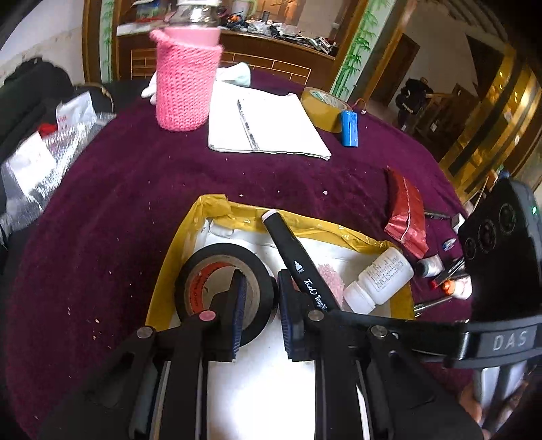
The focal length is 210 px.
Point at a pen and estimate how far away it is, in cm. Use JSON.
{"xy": [246, 127], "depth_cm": 26.8}
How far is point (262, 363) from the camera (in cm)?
12.2
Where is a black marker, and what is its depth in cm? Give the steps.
Position in the image: (292, 250)
Opposite edges: (288, 270), (310, 256)
Size in the image = √((310 − 288)² + (270 − 256)²) = 26 px
Actual size ≈ 1.5 cm
Distance from the camera = focal length × actual size / size in the image = 210 × 1.5 / 26 = 12.1 cm
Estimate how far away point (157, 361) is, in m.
0.058
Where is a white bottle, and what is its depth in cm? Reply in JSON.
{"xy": [378, 277], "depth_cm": 13.7}
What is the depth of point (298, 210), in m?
0.219
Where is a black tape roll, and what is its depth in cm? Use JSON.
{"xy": [203, 266], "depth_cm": 11.9}
